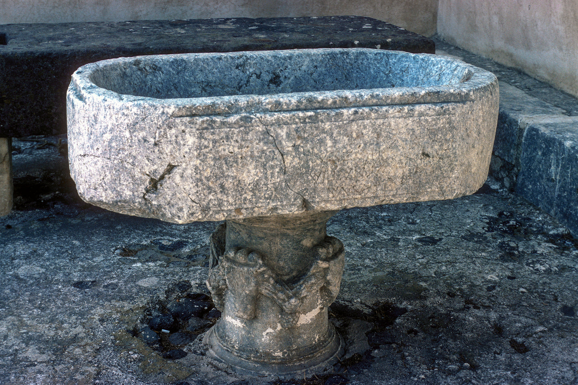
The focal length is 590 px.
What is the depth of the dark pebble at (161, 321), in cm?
209.2
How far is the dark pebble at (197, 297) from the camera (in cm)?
227.7
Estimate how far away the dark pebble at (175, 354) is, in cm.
191.5
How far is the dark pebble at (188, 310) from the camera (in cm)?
219.5
